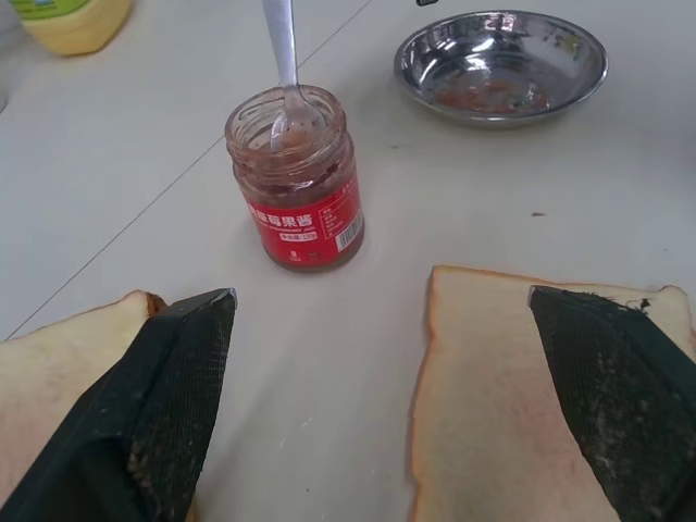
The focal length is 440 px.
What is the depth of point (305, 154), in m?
0.18
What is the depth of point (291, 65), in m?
0.18
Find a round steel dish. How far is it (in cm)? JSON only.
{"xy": [500, 66], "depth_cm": 32.0}
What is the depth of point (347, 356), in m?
0.20
